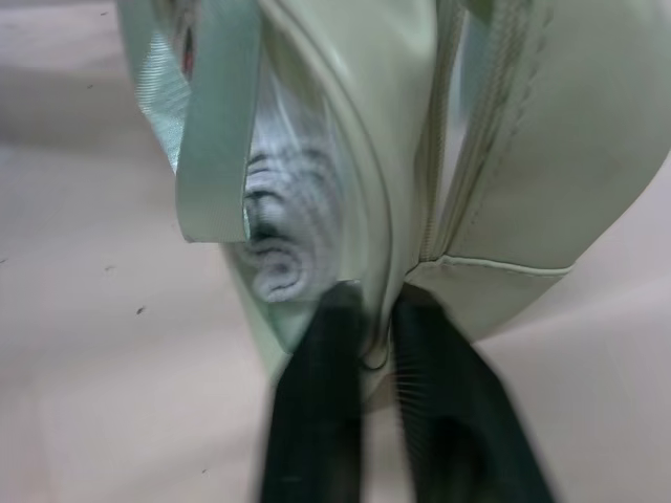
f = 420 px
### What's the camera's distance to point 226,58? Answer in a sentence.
The distance between the lens and point 226,58 is 86 mm.

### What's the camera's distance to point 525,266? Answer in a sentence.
The distance between the lens and point 525,266 is 111 mm.

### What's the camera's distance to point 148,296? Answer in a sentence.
The distance between the lens and point 148,296 is 181 mm.

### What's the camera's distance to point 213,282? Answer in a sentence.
The distance between the lens and point 213,282 is 187 mm.

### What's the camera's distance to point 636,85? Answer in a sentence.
The distance between the lens and point 636,85 is 74 mm.

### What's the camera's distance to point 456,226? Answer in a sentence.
The distance between the lens and point 456,226 is 95 mm.

